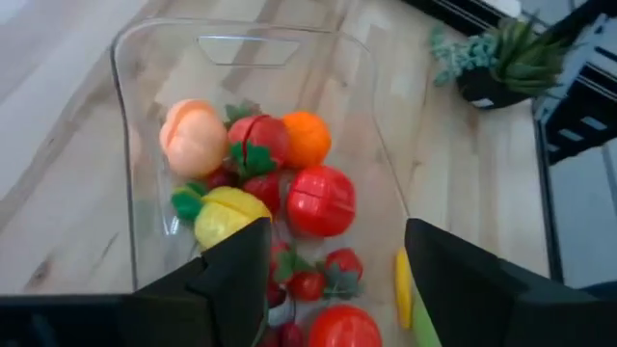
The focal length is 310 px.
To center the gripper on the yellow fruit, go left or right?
Left.

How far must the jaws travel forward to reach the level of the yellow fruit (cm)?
9.1 centimeters.

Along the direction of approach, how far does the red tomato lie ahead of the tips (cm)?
11.0 centimeters.

